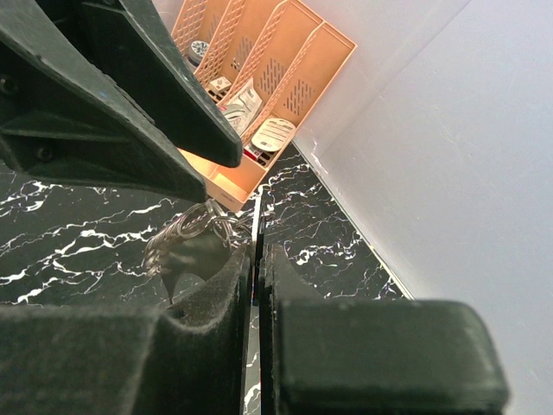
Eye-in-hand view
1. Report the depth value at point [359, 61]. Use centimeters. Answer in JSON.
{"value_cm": 71.2}
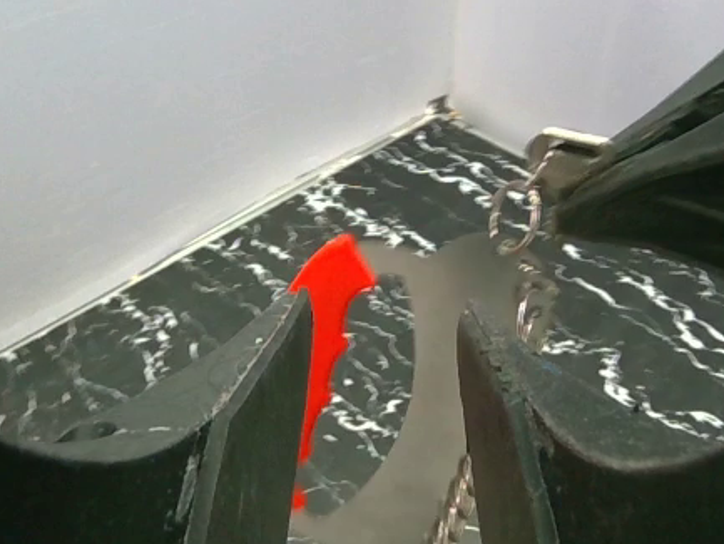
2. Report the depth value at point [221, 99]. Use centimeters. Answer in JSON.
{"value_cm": 72.0}
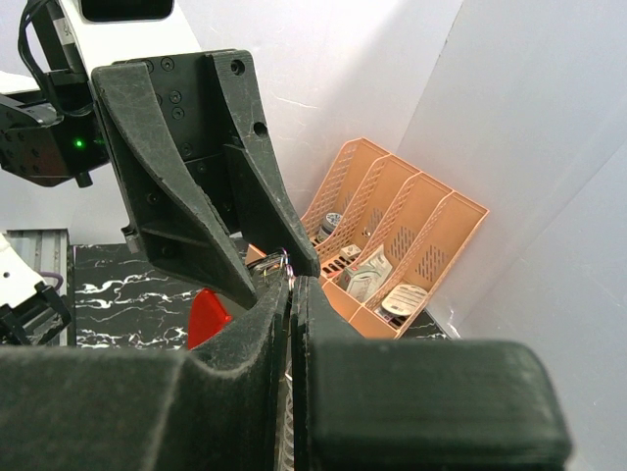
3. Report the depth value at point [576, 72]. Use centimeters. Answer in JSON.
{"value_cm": 64.5}
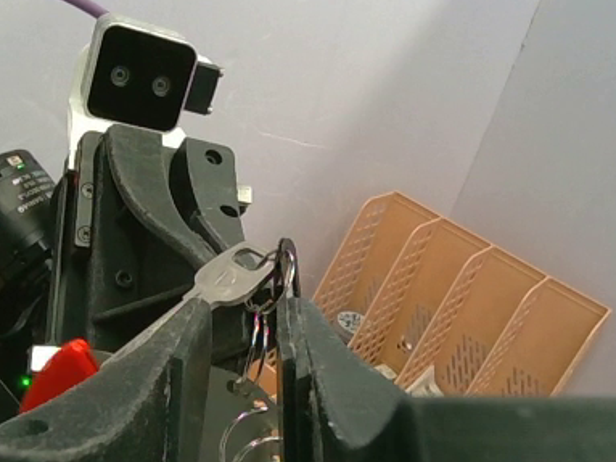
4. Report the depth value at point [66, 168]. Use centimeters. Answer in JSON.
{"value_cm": 24.9}
